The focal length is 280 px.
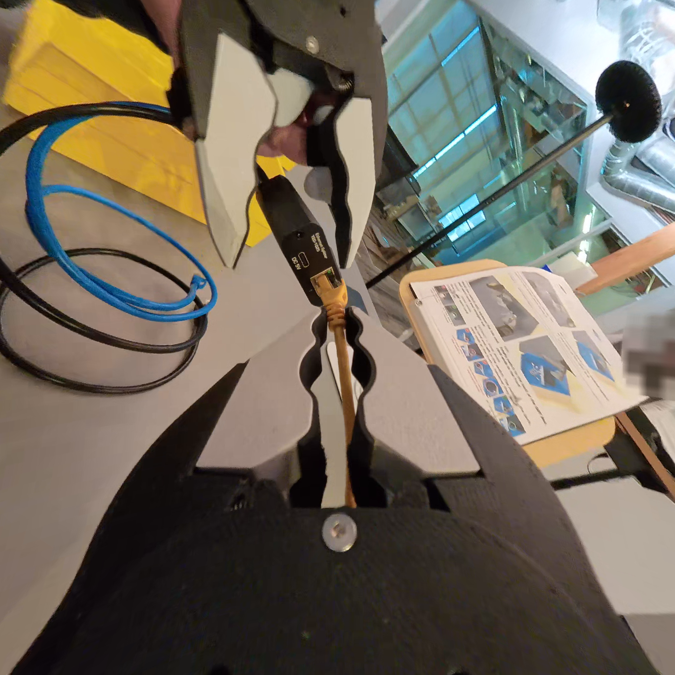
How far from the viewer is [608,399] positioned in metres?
0.426

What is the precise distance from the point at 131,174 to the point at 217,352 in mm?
229

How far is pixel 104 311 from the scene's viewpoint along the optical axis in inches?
10.10

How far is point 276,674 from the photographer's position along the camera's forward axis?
36 mm

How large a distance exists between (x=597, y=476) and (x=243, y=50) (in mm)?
2135

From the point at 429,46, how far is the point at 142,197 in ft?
20.425

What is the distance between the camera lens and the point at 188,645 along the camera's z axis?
1.50 inches

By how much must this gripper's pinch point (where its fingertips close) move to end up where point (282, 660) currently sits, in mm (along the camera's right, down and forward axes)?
(-8, 57, -115)

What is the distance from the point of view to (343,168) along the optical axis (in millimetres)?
164

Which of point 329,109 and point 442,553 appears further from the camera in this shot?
point 329,109

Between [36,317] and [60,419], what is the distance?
0.082 metres

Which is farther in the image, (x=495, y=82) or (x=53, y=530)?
(x=495, y=82)

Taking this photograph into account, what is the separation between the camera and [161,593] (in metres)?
0.042

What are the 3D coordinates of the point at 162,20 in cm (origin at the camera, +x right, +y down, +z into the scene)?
(-8.9, -16.1, 14.4)

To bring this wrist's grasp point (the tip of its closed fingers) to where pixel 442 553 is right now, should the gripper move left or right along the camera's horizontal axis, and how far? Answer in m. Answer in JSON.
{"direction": "right", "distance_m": 0.017}

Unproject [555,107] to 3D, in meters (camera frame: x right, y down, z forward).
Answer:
(2.902, -3.060, 3.761)

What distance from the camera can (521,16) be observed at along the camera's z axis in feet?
9.688

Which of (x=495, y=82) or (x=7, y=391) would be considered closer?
(x=7, y=391)

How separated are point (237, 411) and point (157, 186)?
393 mm

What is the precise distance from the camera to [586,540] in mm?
3354

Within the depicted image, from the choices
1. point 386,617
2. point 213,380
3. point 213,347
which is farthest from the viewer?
point 213,347

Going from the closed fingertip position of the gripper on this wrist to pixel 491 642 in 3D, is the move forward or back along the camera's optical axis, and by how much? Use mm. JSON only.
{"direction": "back", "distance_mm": 114}

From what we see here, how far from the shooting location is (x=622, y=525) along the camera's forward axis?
10.498 feet

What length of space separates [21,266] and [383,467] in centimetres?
31.5

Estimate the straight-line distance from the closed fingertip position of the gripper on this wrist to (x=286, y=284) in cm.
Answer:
38.7

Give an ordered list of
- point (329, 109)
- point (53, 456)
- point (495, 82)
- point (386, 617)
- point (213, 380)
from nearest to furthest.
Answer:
point (386, 617) → point (329, 109) → point (53, 456) → point (213, 380) → point (495, 82)

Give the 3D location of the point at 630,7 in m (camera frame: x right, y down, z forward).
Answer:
(2.265, -2.545, 2.187)
